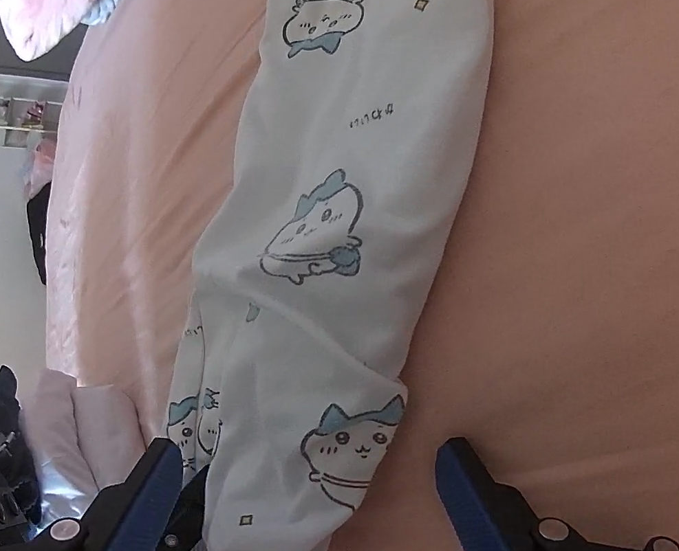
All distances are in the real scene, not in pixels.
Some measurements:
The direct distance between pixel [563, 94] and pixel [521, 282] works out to 5cm.
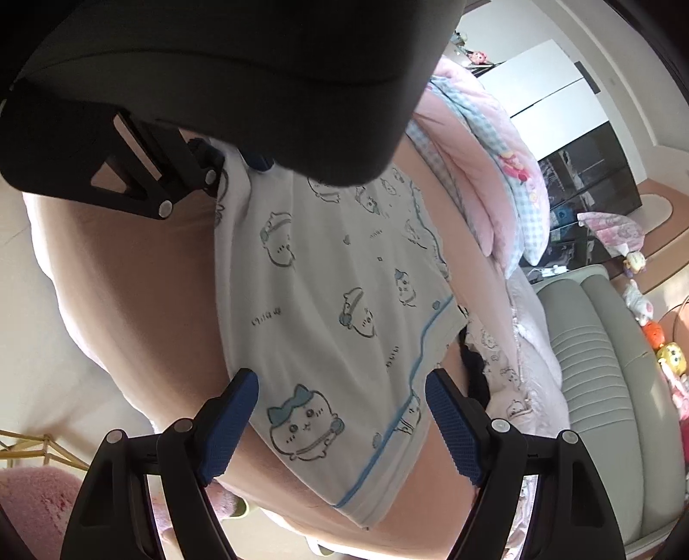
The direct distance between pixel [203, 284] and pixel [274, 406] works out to 7cm.
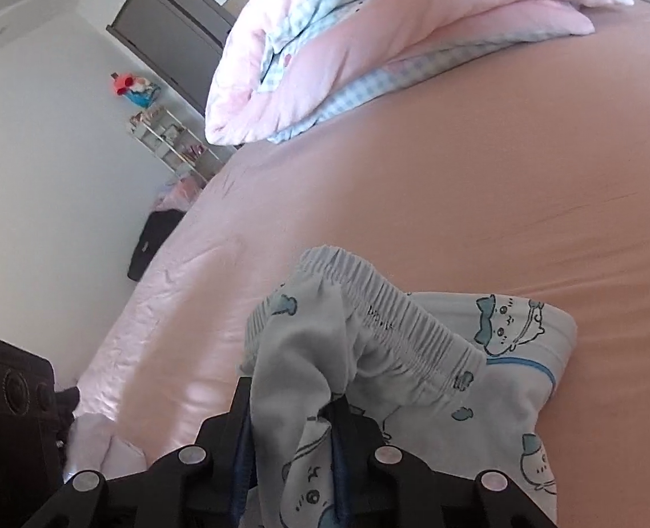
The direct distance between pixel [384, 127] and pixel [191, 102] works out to 276cm.
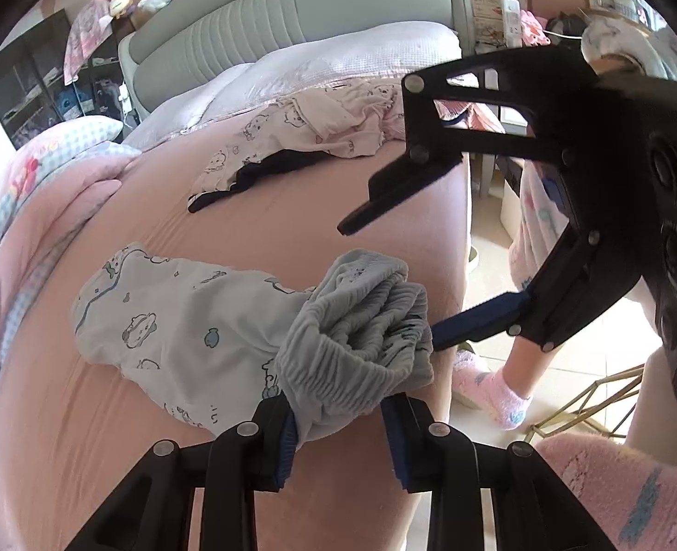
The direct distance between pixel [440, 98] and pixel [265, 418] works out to 12cm.
